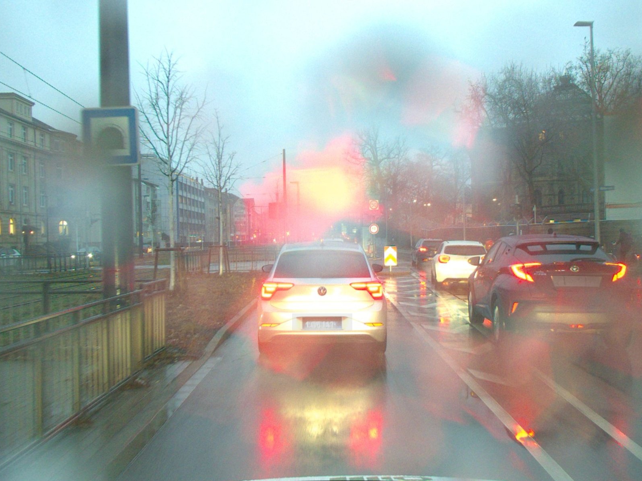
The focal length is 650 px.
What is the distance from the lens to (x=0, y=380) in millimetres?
3963

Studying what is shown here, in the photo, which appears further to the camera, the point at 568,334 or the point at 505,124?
the point at 505,124

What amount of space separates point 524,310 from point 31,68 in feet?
20.6

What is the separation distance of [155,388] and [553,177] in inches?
210

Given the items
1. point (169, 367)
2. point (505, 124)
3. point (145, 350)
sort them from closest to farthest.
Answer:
point (145, 350), point (169, 367), point (505, 124)

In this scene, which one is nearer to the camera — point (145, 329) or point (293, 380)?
point (145, 329)

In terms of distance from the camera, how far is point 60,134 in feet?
22.7

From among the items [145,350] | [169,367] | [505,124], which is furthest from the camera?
[505,124]

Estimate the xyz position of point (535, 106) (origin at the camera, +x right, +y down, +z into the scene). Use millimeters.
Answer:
(19588, -11734, 58412)

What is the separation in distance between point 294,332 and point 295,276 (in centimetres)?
63

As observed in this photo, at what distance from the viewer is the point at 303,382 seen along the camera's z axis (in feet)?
25.2

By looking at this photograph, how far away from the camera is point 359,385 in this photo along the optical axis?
776 cm

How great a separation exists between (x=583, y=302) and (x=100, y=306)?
38.3 feet

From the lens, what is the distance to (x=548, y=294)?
8085mm

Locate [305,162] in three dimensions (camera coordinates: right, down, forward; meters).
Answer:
(-0.19, -0.89, 7.70)

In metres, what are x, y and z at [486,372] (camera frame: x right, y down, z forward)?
(1.87, 1.43, 7.30)

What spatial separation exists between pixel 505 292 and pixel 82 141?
5.38 metres

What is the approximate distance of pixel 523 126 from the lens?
5391 centimetres

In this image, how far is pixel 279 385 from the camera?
25.2ft

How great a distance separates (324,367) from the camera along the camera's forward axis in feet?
25.3

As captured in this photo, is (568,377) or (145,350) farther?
(568,377)

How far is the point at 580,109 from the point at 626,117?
36.2 m

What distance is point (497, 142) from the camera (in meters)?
53.7
